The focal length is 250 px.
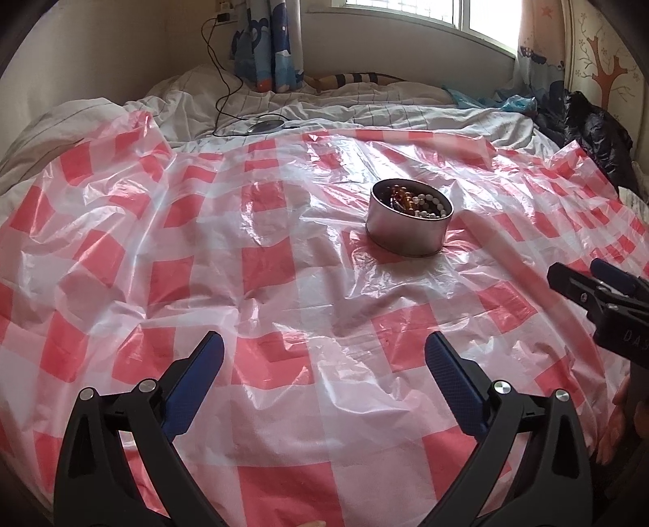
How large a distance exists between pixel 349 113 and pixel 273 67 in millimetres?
350

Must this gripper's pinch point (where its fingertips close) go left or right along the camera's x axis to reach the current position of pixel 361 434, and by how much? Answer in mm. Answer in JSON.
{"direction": "right", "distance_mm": 24}

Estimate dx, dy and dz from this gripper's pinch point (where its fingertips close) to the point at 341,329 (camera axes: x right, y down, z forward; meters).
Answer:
(0.015, 0.018, 0.066)

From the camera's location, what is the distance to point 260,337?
192 millimetres

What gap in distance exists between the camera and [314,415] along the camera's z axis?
0.433 ft

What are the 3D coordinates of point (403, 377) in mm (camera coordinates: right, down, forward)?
(59, 82, 161)

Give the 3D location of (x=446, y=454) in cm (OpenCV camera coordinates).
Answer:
(7.9, 12.1, 10.9)

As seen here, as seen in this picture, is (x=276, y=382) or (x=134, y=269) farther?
(x=134, y=269)

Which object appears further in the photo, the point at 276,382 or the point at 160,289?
the point at 160,289

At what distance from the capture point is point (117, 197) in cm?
23.5

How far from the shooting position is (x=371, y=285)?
0.732 feet

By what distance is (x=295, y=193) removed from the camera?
0.314 meters

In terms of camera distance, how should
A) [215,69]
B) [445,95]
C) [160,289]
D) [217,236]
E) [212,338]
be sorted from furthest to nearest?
[445,95]
[215,69]
[217,236]
[160,289]
[212,338]

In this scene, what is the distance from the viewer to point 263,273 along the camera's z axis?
0.244 metres

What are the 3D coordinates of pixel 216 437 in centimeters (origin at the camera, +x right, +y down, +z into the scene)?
(-6.6, 10.9, 11.9)

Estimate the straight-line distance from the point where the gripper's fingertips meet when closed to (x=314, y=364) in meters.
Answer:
0.055

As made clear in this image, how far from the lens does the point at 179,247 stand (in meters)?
0.257

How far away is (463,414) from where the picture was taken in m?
0.067

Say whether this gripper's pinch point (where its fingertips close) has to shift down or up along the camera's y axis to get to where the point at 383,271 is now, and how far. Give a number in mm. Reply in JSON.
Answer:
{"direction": "up", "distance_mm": 27}

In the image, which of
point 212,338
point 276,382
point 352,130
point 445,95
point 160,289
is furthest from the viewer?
point 445,95

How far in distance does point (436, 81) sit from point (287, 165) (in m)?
1.052

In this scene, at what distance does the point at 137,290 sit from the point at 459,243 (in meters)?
0.376

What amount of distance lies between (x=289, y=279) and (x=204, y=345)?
144 millimetres

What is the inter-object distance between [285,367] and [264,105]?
80.0 cm

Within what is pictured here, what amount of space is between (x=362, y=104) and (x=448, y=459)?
89.9 centimetres

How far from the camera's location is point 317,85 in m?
0.798

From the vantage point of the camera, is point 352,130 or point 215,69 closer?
point 352,130
